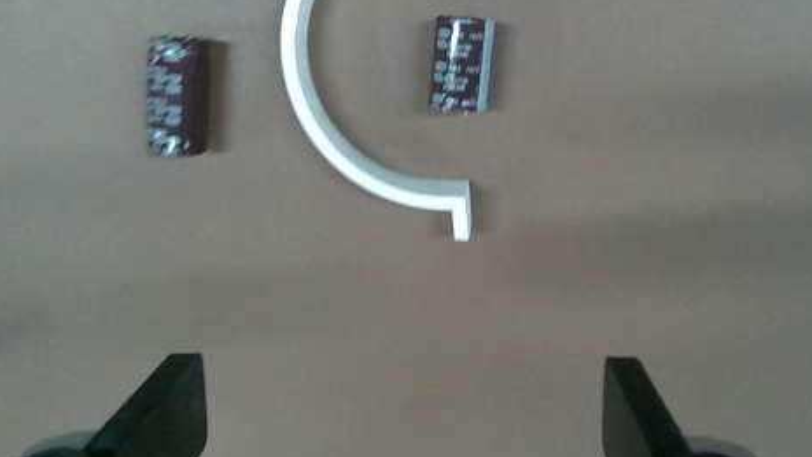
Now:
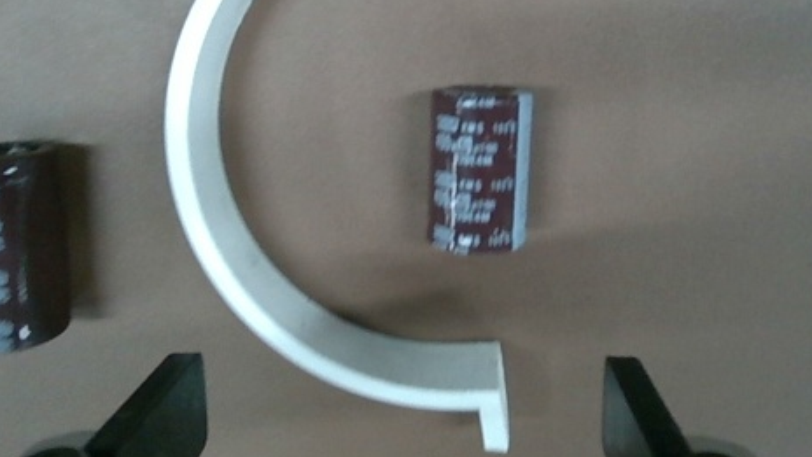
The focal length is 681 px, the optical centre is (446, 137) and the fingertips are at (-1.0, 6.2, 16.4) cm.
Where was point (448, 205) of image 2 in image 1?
[441, 80]
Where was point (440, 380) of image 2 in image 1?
[427, 189]
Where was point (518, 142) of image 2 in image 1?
[484, 46]
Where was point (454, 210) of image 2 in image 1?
[444, 83]
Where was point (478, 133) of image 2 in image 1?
[460, 38]
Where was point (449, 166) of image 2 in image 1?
[443, 57]
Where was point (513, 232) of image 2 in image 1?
[478, 100]
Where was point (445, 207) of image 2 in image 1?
[439, 82]
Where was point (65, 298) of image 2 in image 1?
[206, 133]
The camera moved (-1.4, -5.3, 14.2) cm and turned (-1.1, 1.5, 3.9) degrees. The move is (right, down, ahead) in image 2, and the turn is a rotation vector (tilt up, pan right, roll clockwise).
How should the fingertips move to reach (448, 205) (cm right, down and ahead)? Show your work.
In image 1: (441, 80)
Lens distortion: small
Corrected for the turn = (441, 80) rotated by (1.1, -1.5, -3.9) degrees = (419, 68)
Disparity in y = 68 - 205 = -137 px
Pixels from centre = 68 - 137 = -69 px
Depth = (focal length * move down - pixels from centre * move ahead) / disparity = (681 * (-5.3) - (-69) * 14.2) / (-137) = (-3609.3 - (-979.8)) / (-137) = -2629.5 / (-137) = 19.2 cm
Right of the camera = (x - centre x) * depth / focal length = (448 - 446) * 19.2 / 681 = 0.1 cm
Down from the camera = (y - centre y) * depth / focal length = (205 - 137) * 19.2 / 681 = 1.9 cm
Offset = (right, down, depth) - fingertips = (0.1, 1.9, 19.2) - (-1.0, 6.2, 16.4) = (1.1, -4.3, 2.8) cm
Is that point where the fingertips would close? no
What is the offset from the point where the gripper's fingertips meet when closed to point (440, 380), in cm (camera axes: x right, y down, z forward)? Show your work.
In image 1: (427, 189)
Lens distortion: small
Corrected for the turn = (427, 189) rotated by (1.1, -1.5, -3.9) degrees = (412, 178)
Disparity in y = 178 - 380 = -202 px
Pixels from centre = 178 - 137 = 41 px
Depth = (focal length * move down - pixels from centre * move ahead) / disparity = (681 * (-5.3) - 41 * 14.2) / (-202) = (-3609.3 - 582.2) / (-202) = -4191.5 / (-202) = 20.8 cm
Right of the camera = (x - centre x) * depth / focal length = (440 - 446) * 20.8 / 681 = -0.2 cm
Down from the camera = (y - centre y) * depth / focal length = (380 - 137) * 20.8 / 681 = 7.4 cm
Offset = (right, down, depth) - fingertips = (-0.2, 7.4, 20.8) - (-1.0, 6.2, 16.4) = (0.8, 1.2, 4.4) cm
Is that point where the fingertips would close? no
